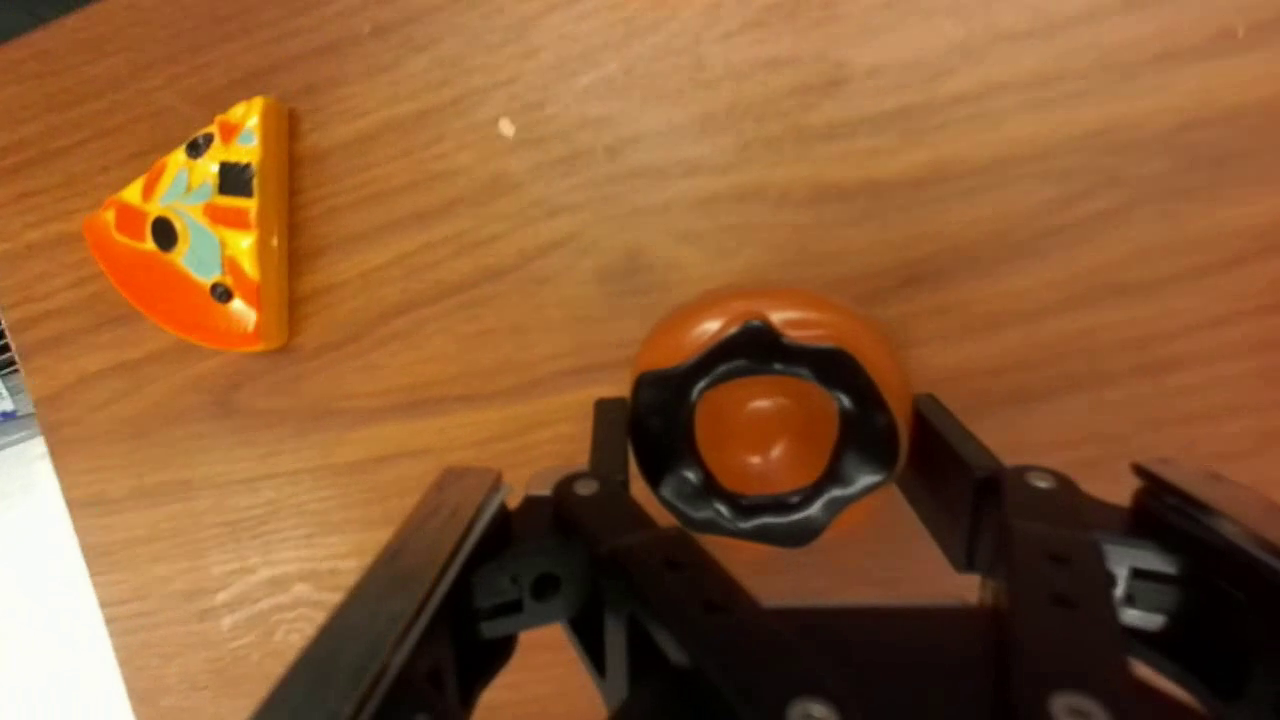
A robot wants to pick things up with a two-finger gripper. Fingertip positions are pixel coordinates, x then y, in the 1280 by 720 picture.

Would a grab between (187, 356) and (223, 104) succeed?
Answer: No

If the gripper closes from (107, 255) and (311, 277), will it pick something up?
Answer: Yes

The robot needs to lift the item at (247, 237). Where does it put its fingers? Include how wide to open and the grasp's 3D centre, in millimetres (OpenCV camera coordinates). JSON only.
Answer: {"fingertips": [[163, 119], [276, 398]], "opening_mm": 90, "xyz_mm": [-129, -31, 224]}

